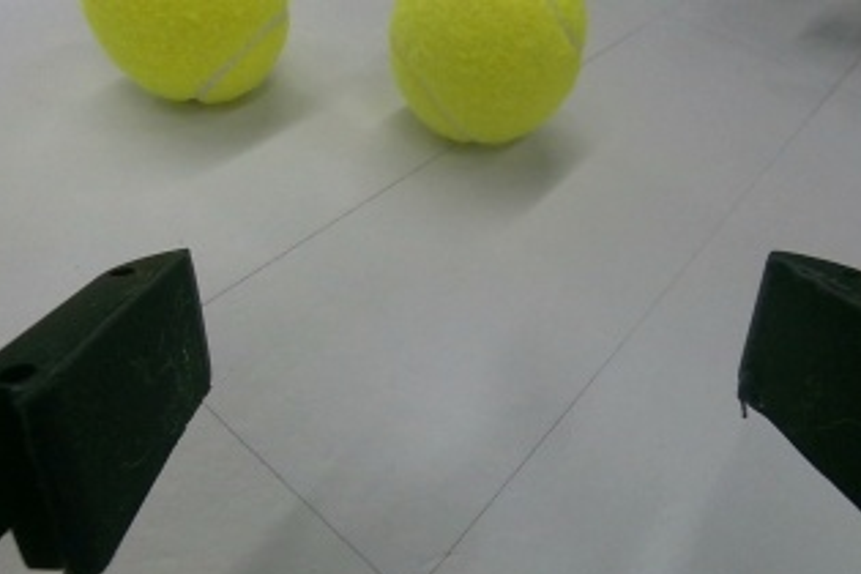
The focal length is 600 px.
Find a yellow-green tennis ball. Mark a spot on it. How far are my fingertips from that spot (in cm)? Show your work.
Where the fingertips would meet: pixel (463, 302), depth ≈ 10.8 cm
Yellow-green tennis ball: pixel (198, 47), depth ≈ 18.4 cm
Ahead = object depth − fingertip depth = 18.4 − 10.8 = 7.6 cm
Right of the fingertips ≈ -7.9 cm
Down from the fingertips ≈ -8.3 cm
Straight-line distance = √(ahead² + right² + down²) = √(7.6² + (-7.9)² + (-8.3)²) = 13.7 cm
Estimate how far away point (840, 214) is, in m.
0.22
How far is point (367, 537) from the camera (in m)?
0.12
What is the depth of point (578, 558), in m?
0.12
